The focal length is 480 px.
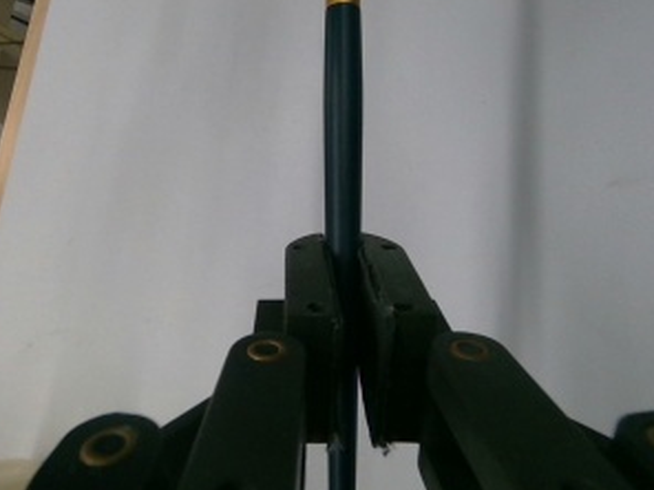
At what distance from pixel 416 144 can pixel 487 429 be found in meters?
0.146

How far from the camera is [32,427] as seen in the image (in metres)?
0.283

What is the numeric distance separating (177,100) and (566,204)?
0.219 meters

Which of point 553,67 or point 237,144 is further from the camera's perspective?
point 237,144

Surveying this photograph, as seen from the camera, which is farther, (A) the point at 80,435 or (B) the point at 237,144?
(B) the point at 237,144

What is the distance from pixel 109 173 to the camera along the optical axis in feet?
0.994

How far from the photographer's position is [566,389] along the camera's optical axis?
14.2 cm

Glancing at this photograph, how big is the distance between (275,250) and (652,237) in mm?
135

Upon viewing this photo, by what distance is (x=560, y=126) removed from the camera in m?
0.161

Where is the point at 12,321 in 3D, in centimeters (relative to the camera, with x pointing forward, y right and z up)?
(32.7, -22.6, -5.5)

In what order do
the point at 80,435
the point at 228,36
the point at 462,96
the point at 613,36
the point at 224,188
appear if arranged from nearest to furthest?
the point at 80,435 → the point at 613,36 → the point at 462,96 → the point at 224,188 → the point at 228,36

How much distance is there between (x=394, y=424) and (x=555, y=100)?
0.132m

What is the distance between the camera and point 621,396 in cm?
13.5

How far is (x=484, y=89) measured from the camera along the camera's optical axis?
0.178 metres

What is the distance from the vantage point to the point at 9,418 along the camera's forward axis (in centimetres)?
30.0

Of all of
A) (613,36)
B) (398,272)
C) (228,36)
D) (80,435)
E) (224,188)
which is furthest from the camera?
(228,36)

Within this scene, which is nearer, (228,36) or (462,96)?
(462,96)

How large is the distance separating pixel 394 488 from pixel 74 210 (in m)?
0.271

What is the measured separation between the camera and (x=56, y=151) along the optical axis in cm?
35.1

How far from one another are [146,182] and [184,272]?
7.1 centimetres

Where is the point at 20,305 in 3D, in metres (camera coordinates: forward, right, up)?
(0.326, -0.219, -0.043)

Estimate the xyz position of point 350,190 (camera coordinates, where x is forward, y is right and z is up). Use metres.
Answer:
(0.088, 0.004, 0.010)

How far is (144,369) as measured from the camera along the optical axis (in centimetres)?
24.0
